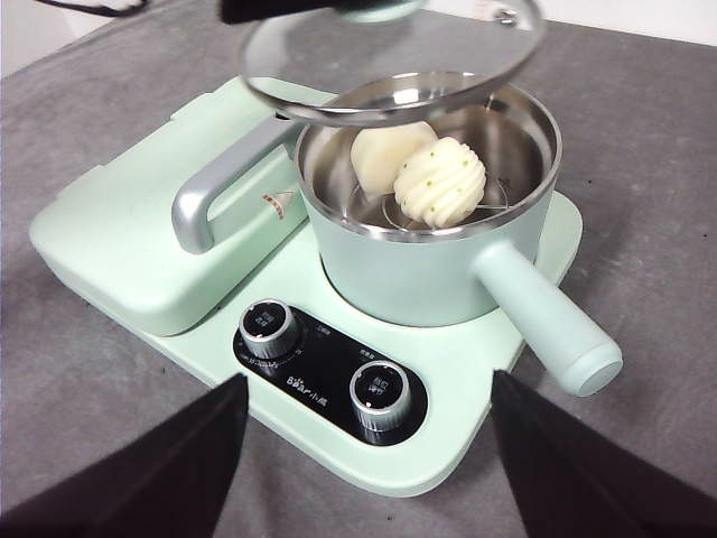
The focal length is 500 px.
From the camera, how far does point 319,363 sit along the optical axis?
1.009 ft

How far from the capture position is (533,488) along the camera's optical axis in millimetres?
97

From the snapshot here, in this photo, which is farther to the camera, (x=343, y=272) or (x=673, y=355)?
(x=673, y=355)

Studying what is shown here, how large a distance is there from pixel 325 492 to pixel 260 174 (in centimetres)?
21.7

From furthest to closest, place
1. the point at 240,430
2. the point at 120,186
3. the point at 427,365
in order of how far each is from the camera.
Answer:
1. the point at 120,186
2. the point at 427,365
3. the point at 240,430

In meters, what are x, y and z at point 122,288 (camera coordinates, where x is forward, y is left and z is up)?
(0.325, 0.157, -0.014)

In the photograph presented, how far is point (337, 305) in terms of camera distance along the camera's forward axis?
33.7 centimetres

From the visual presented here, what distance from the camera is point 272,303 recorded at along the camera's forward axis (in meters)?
0.318

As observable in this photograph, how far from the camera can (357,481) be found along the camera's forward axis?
266mm

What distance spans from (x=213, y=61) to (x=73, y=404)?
1.700 ft

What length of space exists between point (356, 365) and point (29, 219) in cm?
41.7

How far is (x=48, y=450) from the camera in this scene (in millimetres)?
350

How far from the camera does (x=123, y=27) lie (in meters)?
0.821

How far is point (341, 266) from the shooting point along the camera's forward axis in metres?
0.309

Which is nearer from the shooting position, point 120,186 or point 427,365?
point 427,365

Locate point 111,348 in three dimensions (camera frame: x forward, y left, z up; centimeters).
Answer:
(40.1, 20.2, -6.4)

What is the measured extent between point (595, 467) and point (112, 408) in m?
0.368
